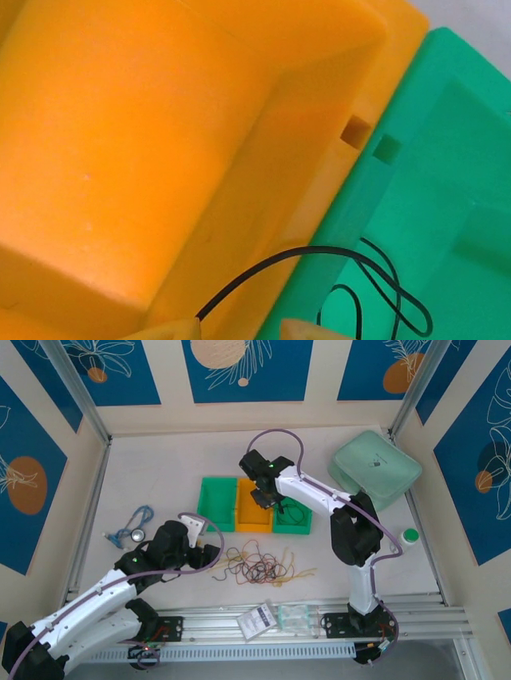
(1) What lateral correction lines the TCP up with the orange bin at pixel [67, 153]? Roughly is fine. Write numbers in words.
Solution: Left by three inches.
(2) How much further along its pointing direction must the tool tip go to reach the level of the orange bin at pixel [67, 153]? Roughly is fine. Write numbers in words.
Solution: Three inches.
